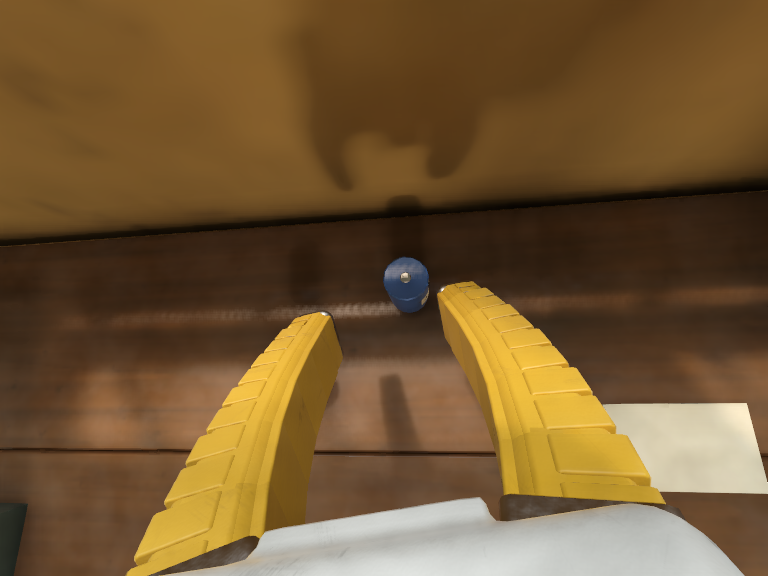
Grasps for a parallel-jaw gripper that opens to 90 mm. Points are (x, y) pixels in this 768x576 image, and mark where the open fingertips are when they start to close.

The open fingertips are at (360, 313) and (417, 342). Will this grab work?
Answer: No

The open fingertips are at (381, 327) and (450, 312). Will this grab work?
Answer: No

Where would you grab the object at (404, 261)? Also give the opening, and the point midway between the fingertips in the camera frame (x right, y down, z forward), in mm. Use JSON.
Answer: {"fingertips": [[374, 295], [441, 279]], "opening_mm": 55, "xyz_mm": [19, 0, 260]}

